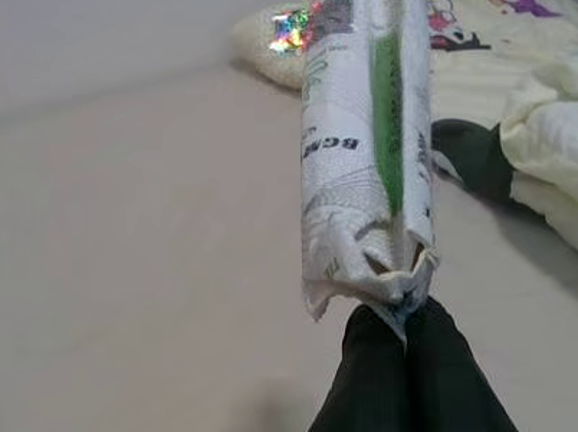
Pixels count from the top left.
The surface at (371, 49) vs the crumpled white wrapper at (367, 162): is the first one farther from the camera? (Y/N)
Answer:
Y
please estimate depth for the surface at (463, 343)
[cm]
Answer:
8.2 centimeters
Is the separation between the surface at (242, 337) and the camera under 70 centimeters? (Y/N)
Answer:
Y
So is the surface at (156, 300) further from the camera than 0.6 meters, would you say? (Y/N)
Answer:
N
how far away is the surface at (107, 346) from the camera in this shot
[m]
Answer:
0.409 meters
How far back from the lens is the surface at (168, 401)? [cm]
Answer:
35.9 centimeters
